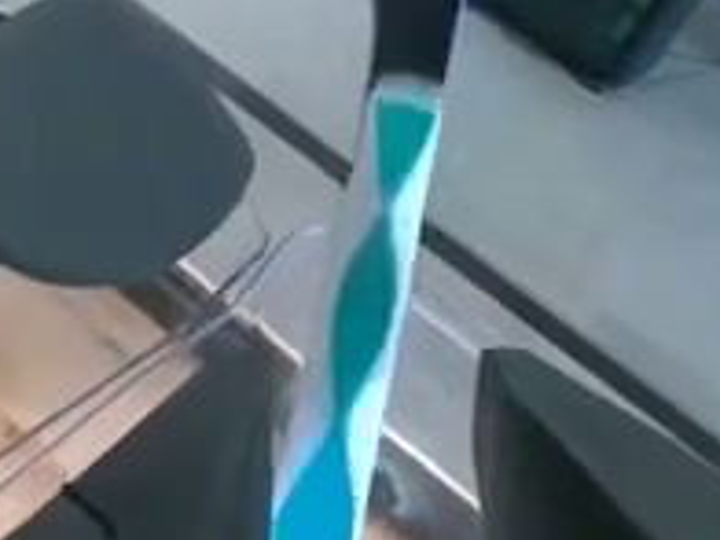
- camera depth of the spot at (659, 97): 3.03 m
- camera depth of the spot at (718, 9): 3.39 m
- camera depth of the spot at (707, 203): 2.75 m
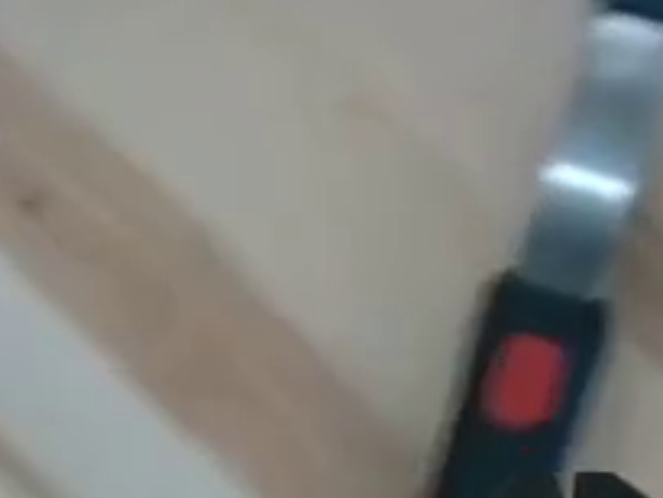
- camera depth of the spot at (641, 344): 0.22 m
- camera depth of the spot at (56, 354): 0.26 m
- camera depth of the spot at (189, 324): 0.25 m
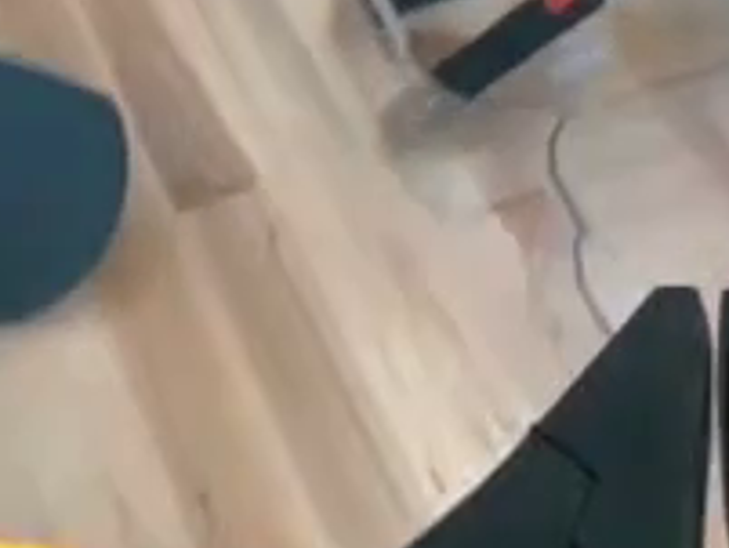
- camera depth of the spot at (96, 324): 0.52 m
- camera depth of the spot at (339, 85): 0.58 m
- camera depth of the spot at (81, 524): 0.48 m
